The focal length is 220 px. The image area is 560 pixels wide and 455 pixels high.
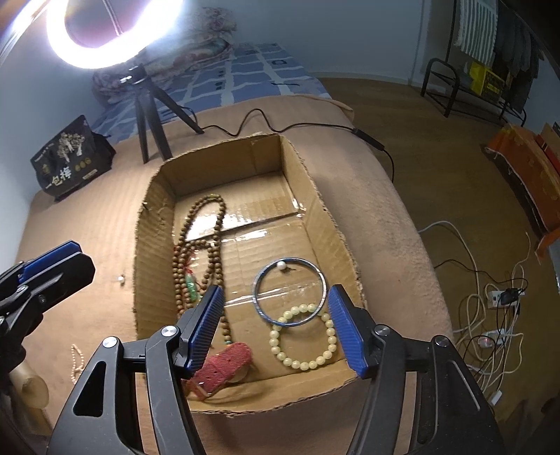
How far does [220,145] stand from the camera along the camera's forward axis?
238 mm

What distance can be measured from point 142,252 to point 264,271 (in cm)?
12.5

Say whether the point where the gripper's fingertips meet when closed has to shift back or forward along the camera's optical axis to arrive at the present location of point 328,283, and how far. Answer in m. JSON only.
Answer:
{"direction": "forward", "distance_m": 0.066}

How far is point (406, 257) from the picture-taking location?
8.53 inches

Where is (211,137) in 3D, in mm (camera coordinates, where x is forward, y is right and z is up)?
(363, -120, 178)

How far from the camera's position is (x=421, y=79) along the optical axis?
1.187 meters

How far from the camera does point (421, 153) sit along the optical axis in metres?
0.782

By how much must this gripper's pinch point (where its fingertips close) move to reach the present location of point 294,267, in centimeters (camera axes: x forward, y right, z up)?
(8.6, 1.8, 0.2)

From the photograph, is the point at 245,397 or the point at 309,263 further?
the point at 309,263

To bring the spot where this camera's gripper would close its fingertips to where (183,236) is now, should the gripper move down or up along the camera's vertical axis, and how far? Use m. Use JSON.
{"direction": "up", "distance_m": 0.032}

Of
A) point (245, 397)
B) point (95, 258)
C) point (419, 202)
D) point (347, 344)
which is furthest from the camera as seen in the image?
point (419, 202)

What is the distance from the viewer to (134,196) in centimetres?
30.6

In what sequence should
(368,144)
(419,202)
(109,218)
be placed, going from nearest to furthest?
1. (109,218)
2. (368,144)
3. (419,202)

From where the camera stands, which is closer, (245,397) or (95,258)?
(245,397)

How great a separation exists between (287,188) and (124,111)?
814 millimetres

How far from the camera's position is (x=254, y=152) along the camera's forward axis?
0.254m

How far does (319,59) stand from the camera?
1.151 meters

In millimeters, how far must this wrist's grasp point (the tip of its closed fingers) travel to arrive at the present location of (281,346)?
79

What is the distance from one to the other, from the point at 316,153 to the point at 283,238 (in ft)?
0.530

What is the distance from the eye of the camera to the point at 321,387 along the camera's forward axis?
4.50 inches

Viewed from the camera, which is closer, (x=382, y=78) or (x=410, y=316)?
(x=410, y=316)

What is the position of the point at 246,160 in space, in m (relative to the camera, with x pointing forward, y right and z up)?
(0.262, -0.037, 0.092)

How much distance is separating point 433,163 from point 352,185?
0.809m

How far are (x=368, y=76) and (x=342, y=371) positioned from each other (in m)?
1.878

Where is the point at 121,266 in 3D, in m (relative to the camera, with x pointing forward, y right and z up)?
(0.237, -0.211, -0.047)

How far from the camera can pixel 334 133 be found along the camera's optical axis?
0.341m

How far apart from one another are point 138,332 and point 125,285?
12.1 cm
